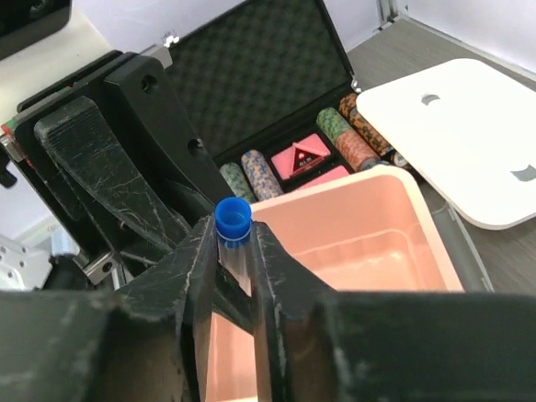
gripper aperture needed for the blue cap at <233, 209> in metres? Approximately 0.012 m.
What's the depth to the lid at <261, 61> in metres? Approximately 0.651 m.
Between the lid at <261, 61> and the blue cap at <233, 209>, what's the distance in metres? Approximately 0.552 m.
